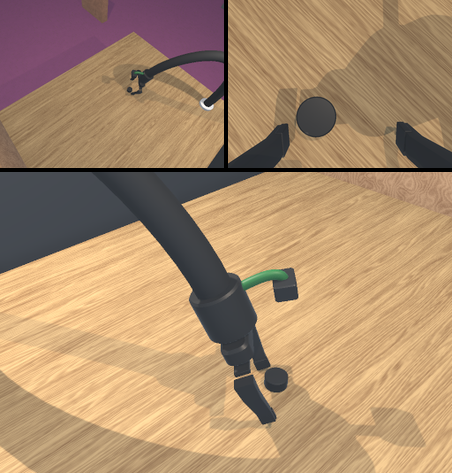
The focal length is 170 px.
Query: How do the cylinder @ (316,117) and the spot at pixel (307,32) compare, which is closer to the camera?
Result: I'd say the cylinder @ (316,117).
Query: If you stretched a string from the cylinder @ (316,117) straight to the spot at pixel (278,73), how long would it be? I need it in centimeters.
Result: Close to 6.7 cm.
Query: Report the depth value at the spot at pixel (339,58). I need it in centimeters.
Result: About 19.2 cm from the camera.
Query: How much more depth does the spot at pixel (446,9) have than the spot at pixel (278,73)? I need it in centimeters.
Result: My estimate is 3.6 cm.
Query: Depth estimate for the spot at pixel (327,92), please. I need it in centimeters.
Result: About 18.4 cm.
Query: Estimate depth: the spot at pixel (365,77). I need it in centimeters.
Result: It's about 19.2 cm away.
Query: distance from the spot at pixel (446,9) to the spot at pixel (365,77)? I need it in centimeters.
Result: 13.7 cm or so.
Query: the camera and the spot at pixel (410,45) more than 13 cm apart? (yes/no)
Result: yes
